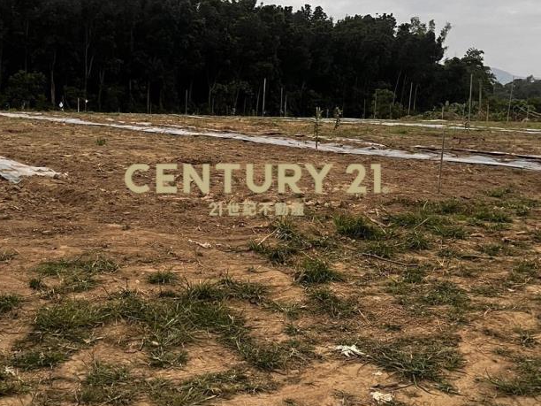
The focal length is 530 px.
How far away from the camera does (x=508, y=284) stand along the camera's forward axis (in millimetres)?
3521

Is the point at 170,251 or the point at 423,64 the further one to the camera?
the point at 423,64

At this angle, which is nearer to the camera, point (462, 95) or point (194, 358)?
point (194, 358)

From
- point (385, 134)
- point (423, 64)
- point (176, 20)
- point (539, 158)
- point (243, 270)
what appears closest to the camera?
point (243, 270)

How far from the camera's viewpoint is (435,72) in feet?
135

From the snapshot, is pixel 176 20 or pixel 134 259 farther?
pixel 176 20

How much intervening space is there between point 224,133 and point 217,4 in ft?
85.1

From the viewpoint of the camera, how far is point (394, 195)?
5946mm

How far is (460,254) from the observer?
413 centimetres

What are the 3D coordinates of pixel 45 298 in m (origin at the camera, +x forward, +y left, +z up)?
(3.02, 1.28, -0.54)

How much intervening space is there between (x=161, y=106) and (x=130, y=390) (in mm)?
30972

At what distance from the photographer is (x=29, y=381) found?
221 cm

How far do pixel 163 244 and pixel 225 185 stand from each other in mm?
2184

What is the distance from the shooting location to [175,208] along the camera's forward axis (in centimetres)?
521

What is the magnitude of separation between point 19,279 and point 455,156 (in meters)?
7.69

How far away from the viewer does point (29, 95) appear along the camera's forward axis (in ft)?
85.6

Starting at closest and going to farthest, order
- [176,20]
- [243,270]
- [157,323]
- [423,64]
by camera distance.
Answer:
[157,323], [243,270], [176,20], [423,64]

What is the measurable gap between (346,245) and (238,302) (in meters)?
1.44

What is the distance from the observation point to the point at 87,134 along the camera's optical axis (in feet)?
36.9

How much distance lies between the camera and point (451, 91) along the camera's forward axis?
137 feet

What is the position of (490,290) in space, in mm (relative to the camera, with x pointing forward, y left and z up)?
(3409, -1383, -548)

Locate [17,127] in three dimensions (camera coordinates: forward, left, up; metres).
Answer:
(11.92, 5.77, 1.72)

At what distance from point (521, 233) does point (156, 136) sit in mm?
8072
